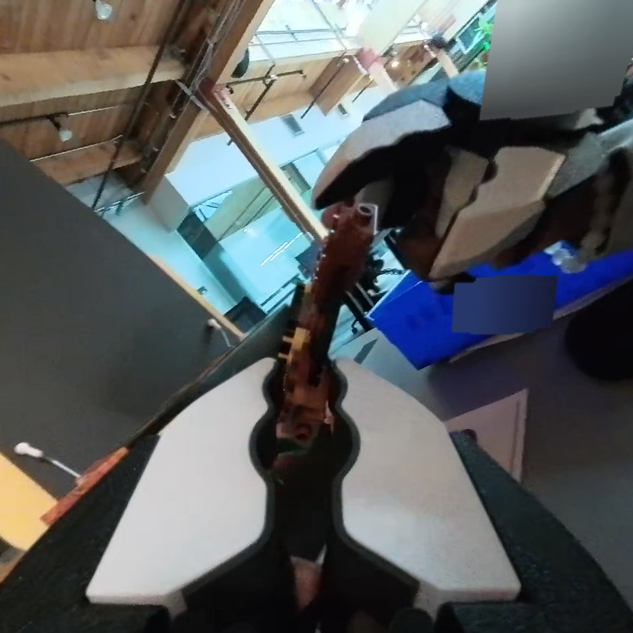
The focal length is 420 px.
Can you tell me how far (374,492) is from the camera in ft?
0.247

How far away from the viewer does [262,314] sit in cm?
392.3

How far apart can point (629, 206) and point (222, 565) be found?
28.4 cm

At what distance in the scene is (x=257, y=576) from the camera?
6.4 centimetres

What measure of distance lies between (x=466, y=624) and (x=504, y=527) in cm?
2.0

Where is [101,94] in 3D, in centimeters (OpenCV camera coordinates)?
(-210.4, -204.0, 452.2)

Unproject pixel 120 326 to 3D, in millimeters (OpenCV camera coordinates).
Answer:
(-226, 20, 485)

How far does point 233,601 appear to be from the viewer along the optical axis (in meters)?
0.062

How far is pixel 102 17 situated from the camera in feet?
11.916

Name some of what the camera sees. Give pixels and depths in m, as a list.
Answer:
- long brown brick-built model (335,280): 0.120 m
- blue bin (415,323): 0.534 m
- grey table (617,476): 0.238 m

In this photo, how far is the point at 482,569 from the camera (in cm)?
6.1

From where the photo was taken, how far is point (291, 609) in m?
0.258

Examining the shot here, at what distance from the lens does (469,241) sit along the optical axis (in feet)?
0.545

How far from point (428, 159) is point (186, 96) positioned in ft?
17.524

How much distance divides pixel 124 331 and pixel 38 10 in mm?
4093
